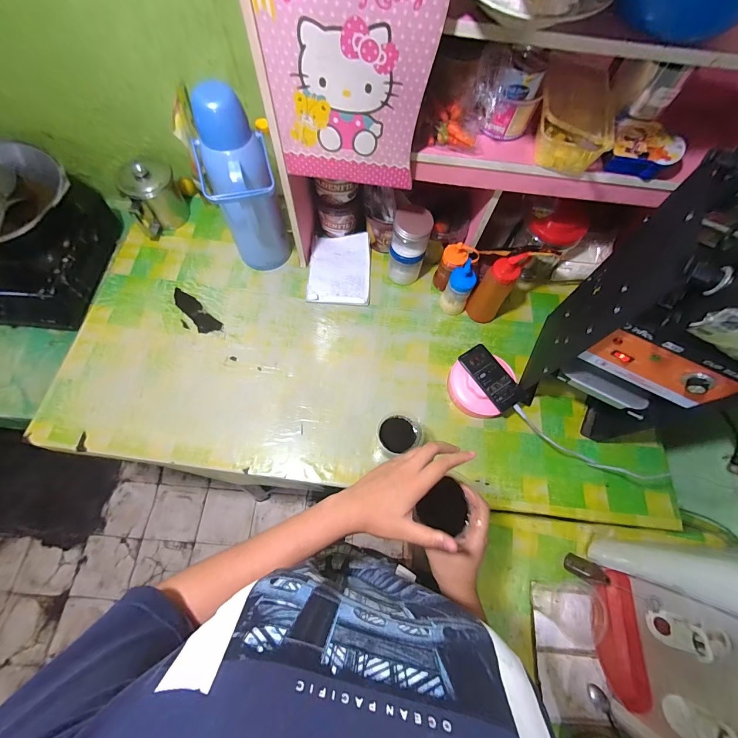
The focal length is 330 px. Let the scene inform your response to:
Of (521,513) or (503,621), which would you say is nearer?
(503,621)

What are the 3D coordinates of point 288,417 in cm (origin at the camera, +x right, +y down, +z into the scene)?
(-18.3, 11.0, 75.1)

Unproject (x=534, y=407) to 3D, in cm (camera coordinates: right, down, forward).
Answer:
(39.3, 9.1, 79.0)

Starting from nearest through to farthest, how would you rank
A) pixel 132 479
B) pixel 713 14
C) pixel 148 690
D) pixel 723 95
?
pixel 148 690 < pixel 713 14 < pixel 723 95 < pixel 132 479

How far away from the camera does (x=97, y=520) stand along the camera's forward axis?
1.355 meters

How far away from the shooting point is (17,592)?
4.160ft

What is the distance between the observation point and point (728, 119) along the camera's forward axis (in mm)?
586

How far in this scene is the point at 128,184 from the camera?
0.824 meters

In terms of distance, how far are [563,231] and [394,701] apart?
91.4cm

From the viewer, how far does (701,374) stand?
0.482 m

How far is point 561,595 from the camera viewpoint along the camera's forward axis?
25.59 inches

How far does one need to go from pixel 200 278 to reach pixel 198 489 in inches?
36.96

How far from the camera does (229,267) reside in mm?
898

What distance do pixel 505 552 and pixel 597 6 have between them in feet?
2.849

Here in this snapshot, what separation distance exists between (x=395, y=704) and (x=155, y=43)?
1169mm

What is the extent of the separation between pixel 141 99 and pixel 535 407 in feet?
4.073

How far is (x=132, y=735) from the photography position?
16.2 centimetres

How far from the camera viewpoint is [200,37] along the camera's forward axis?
70.7 centimetres

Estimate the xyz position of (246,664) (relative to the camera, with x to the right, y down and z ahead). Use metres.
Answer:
(-0.074, 0.177, 0.199)

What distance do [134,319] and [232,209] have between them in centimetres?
39.4

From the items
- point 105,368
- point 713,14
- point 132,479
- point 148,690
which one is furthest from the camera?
point 132,479

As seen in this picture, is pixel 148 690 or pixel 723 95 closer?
pixel 148 690

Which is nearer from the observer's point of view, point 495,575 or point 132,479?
point 495,575
